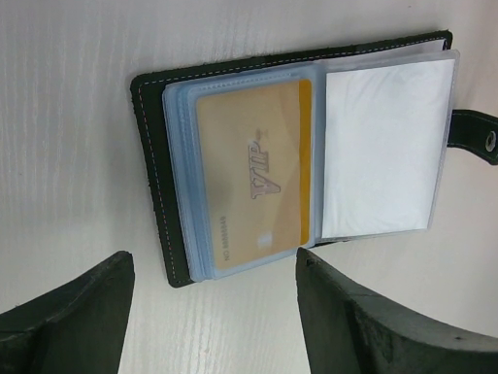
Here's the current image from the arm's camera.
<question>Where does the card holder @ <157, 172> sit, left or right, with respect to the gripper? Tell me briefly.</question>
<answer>Confirmed: left.</answer>
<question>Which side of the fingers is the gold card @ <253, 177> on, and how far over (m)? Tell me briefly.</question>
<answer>Roughly 0.018 metres right for the gold card @ <253, 177>.</answer>
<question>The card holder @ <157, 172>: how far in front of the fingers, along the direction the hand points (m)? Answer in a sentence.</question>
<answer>It's 0.035 metres.</answer>
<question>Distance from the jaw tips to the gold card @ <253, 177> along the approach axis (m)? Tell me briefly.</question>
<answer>About 0.043 metres.</answer>
